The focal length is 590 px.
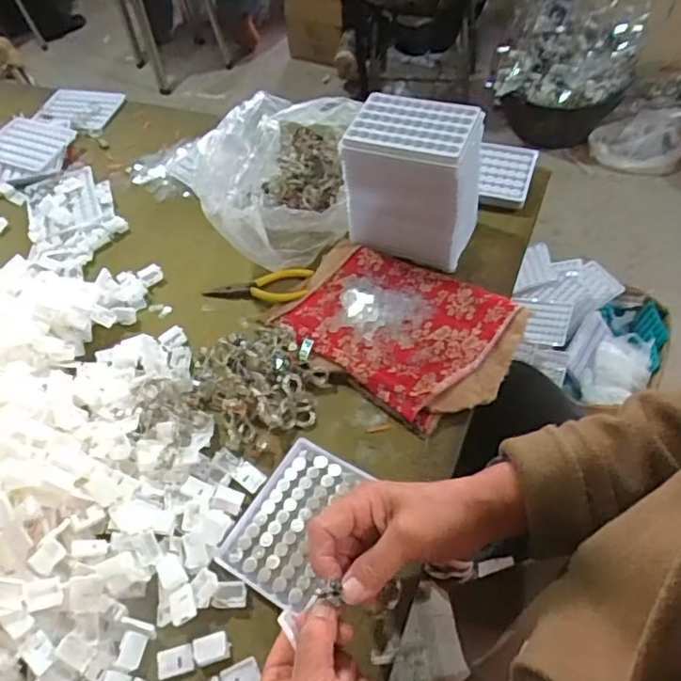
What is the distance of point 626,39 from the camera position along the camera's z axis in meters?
1.526

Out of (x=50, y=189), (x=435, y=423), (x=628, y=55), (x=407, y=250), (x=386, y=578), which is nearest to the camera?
(x=386, y=578)

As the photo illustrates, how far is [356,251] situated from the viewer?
2.180 ft

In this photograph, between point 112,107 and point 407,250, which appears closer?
point 407,250

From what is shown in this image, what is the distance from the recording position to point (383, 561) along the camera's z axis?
0.376 meters

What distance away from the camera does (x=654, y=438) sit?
395mm

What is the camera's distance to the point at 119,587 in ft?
1.527

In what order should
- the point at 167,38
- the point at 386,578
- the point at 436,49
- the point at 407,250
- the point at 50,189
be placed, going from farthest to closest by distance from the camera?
1. the point at 167,38
2. the point at 436,49
3. the point at 50,189
4. the point at 407,250
5. the point at 386,578

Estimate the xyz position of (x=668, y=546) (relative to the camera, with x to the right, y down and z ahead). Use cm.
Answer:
(16.3, 10.3, 29.2)

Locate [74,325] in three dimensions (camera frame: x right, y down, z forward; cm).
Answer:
(-28.3, -1.6, 62.6)

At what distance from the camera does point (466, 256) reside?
66.7 centimetres

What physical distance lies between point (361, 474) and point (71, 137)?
683 millimetres

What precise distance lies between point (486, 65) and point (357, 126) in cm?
166.0

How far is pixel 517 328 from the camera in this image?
579mm

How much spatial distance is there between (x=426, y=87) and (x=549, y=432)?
6.080 feet

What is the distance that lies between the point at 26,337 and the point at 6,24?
2384 millimetres

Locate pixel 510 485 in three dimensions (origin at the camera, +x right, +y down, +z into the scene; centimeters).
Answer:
(11.4, 9.7, 39.4)

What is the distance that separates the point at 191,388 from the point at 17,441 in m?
0.161

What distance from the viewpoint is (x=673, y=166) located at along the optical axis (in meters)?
1.588

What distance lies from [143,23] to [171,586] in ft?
7.279

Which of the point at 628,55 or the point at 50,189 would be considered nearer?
the point at 50,189

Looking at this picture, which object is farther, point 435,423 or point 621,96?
point 621,96

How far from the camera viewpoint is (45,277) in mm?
682
